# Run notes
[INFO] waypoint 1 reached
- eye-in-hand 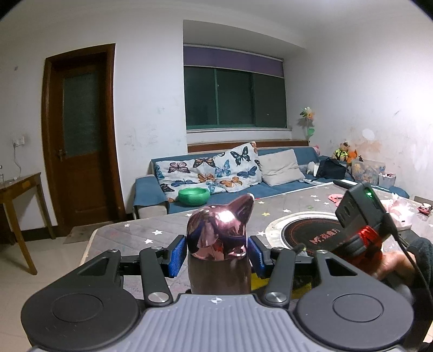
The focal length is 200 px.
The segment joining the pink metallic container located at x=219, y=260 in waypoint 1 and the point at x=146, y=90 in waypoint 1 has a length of 8 feet.
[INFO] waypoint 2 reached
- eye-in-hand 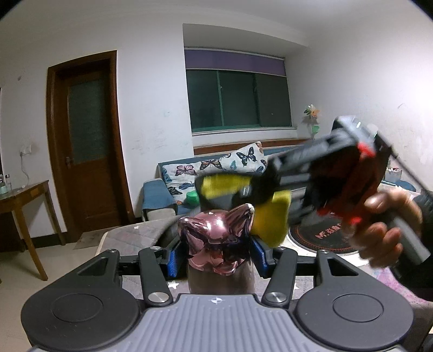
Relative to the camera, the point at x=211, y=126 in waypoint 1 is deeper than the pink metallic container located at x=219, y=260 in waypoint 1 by 10 feet.
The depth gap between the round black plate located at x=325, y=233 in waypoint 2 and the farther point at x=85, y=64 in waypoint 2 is 4 feet.
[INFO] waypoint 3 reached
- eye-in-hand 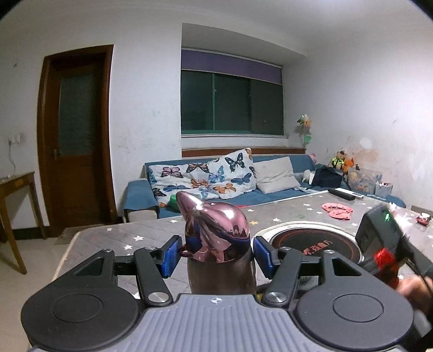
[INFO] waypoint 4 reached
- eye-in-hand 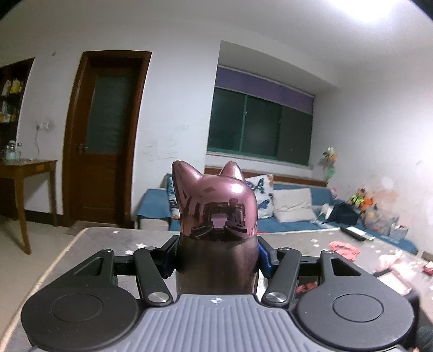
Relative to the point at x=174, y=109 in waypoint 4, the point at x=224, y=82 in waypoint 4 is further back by 2 feet.
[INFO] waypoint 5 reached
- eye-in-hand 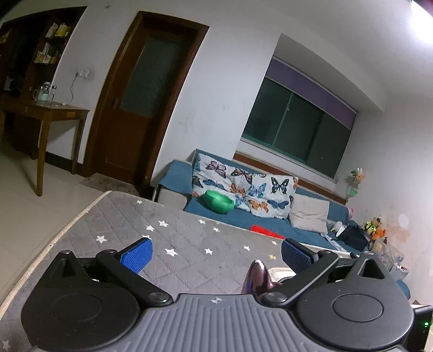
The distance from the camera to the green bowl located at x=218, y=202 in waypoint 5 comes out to 5 feet.
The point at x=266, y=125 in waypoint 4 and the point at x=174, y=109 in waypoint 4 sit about 5 feet from each other.
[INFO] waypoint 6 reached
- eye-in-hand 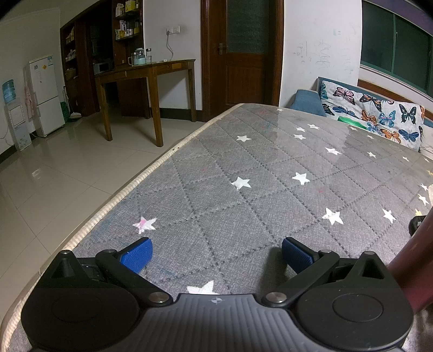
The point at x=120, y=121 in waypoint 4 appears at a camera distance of 7 feet.
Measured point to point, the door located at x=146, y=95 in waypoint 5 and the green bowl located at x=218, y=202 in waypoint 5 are 5 feet apart.
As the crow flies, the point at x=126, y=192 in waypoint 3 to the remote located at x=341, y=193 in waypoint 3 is 7 feet.
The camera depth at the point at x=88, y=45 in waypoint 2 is 5 feet.
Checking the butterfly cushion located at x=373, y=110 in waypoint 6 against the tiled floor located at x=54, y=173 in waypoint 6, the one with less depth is the butterfly cushion.
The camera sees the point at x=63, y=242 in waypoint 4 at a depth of 5 feet.
